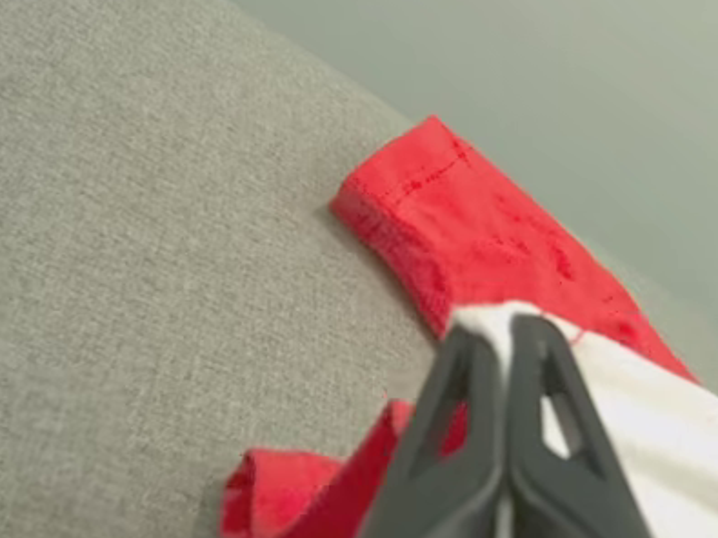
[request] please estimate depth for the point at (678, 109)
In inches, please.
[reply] Approximately 26.0 in.
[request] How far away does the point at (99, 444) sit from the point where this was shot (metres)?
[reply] 0.193 m from the camera.
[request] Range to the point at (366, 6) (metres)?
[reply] That's 0.636 m.
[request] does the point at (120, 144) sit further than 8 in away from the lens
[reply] Yes.
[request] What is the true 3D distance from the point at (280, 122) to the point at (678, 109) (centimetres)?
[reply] Around 45.1 cm, point to point.
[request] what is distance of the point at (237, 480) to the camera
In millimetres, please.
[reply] 205 mm or so.
